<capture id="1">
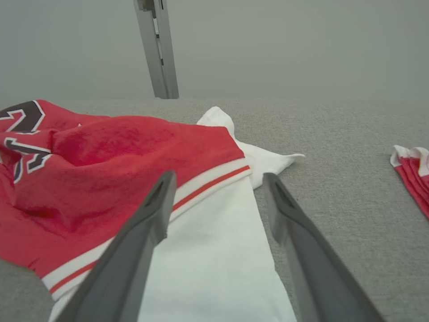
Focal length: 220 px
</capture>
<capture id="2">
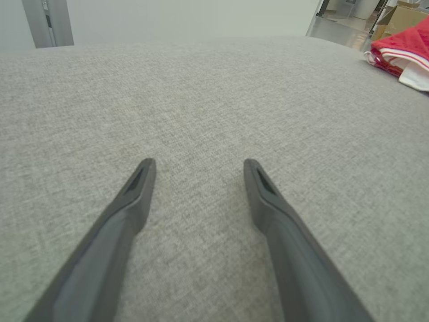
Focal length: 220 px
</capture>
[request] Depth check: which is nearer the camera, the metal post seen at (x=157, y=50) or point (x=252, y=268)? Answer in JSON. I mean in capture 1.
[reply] {"answer": "point (x=252, y=268)"}
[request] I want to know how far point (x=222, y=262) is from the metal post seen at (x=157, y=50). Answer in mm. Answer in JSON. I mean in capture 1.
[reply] {"answer_mm": 587}
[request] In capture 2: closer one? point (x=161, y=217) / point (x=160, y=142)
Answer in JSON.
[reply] {"answer": "point (x=161, y=217)"}
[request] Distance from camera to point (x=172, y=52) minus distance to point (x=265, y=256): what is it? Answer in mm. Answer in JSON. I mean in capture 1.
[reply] {"answer_mm": 430}
